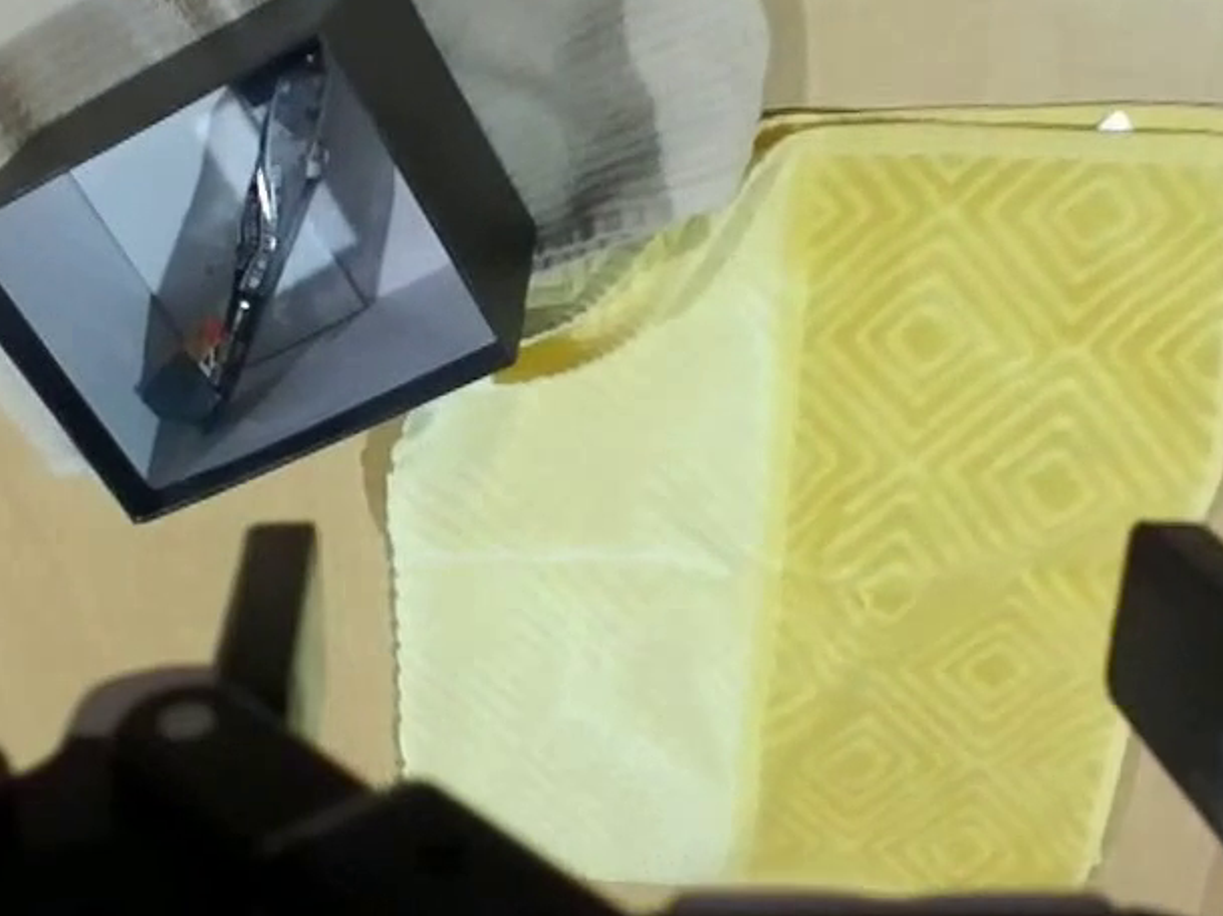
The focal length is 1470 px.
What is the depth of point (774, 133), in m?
0.526
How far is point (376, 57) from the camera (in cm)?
45.4
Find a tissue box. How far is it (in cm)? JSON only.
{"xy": [89, 244], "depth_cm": 55.8}
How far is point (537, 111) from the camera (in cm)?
53.3
